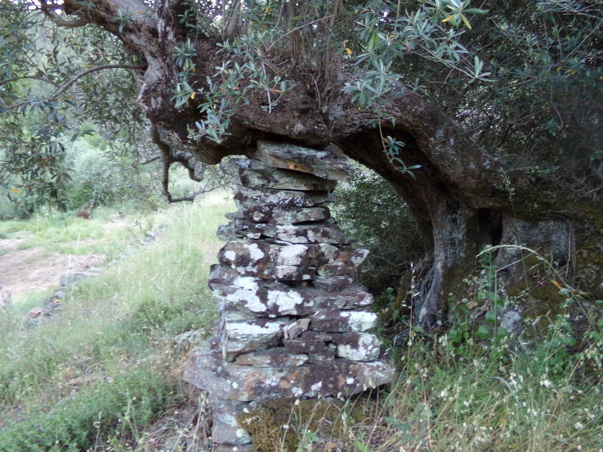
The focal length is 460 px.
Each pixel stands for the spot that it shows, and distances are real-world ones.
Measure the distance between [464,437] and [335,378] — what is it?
0.89 metres

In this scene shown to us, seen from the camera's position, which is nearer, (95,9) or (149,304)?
(95,9)

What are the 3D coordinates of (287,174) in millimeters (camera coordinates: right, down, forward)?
(-110, -392, 3531)

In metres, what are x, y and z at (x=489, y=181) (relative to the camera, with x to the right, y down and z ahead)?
(1.55, -0.37, 3.82)

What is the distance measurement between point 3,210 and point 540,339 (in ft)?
58.4

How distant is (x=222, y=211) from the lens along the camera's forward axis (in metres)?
11.7

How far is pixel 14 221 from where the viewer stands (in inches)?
632

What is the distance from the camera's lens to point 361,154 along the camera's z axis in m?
4.21

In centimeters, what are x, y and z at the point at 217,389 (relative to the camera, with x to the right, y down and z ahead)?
(-58, 112, 320)

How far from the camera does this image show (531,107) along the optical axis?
12.9 feet

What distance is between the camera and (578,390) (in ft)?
9.32

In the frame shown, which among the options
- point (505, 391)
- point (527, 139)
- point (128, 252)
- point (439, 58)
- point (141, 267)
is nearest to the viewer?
point (439, 58)

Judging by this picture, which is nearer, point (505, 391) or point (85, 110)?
point (505, 391)

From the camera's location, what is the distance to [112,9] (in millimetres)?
3578

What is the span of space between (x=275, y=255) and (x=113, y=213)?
13.2m

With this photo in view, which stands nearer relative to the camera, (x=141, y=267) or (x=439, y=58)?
(x=439, y=58)

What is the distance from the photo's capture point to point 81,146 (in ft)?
56.1

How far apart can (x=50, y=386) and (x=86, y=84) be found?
9.98ft

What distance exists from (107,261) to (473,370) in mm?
9756

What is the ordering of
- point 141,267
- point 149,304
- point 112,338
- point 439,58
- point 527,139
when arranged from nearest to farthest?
point 439,58 → point 527,139 → point 112,338 → point 149,304 → point 141,267

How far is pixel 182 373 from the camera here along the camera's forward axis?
165 inches

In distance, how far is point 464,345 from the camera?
3.81 metres

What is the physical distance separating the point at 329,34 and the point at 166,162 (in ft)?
7.86
